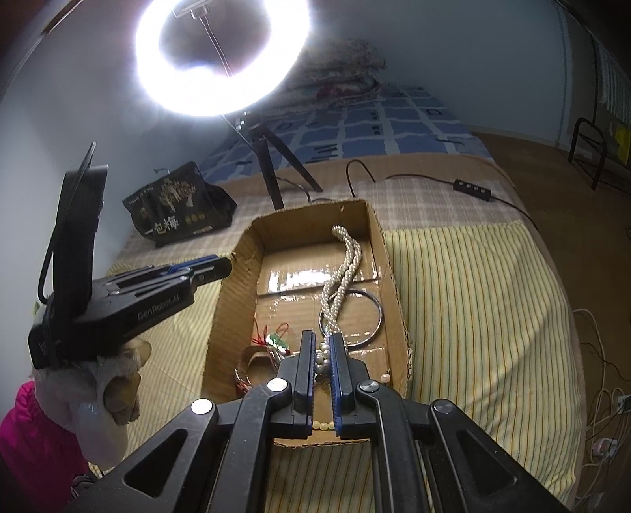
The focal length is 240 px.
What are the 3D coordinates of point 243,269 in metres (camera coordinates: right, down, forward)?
(-0.093, -0.006, 0.299)

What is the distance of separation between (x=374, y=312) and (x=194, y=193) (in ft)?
1.207

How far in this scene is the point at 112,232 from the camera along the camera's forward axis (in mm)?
517

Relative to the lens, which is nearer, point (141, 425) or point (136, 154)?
point (141, 425)

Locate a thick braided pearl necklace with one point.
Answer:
(343,272)

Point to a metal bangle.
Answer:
(371, 316)

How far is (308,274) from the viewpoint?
0.308 m

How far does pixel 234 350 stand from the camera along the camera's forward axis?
0.241 meters

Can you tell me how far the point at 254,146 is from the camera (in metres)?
0.333

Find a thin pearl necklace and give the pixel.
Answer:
[323, 357]

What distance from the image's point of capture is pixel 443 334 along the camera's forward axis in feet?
0.722

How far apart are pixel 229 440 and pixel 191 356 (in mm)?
278

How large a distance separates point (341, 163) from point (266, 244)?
0.912 feet

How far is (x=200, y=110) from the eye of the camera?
270 millimetres

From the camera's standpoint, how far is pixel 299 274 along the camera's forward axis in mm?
311

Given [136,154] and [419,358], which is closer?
[419,358]

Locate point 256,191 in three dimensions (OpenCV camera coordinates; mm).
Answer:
(-134, -182, 500)

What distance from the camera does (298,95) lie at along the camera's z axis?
0.851 m

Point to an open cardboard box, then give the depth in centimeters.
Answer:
(225,312), 24.7 centimeters

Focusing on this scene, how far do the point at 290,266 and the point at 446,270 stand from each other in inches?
7.93

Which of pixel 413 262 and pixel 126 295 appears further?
pixel 413 262
